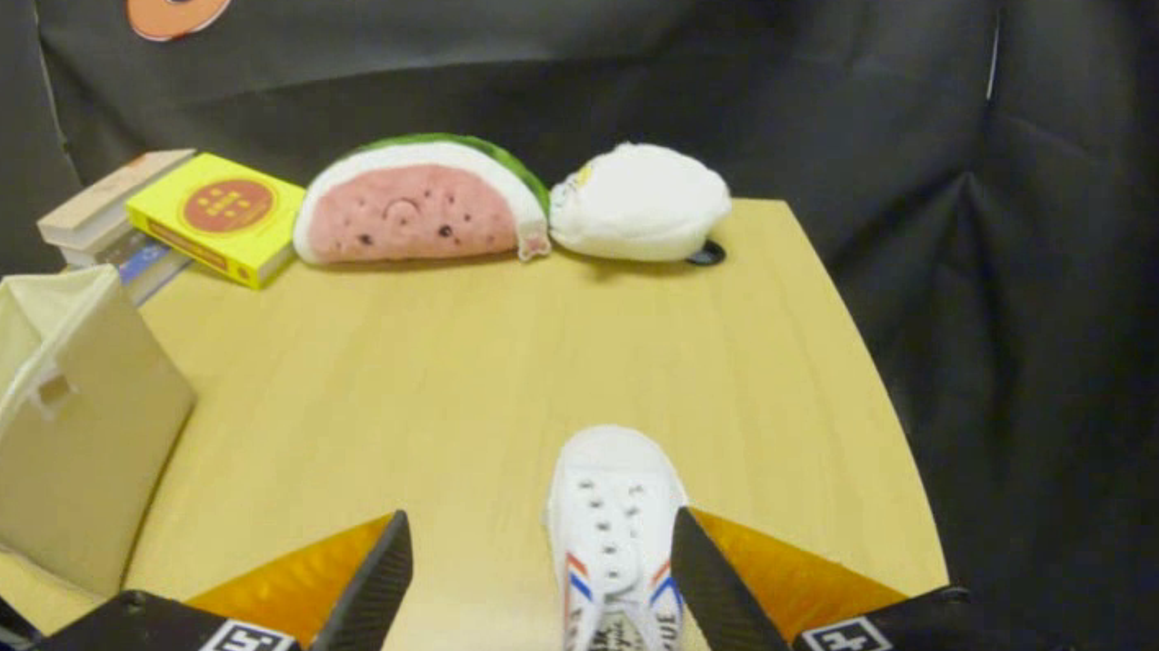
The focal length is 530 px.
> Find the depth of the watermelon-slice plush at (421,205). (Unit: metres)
0.544
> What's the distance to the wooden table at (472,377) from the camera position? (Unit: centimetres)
43.7
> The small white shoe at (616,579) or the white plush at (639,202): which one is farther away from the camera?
white plush
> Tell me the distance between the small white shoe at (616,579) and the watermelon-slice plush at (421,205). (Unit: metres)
0.450
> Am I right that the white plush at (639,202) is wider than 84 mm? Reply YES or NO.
YES.
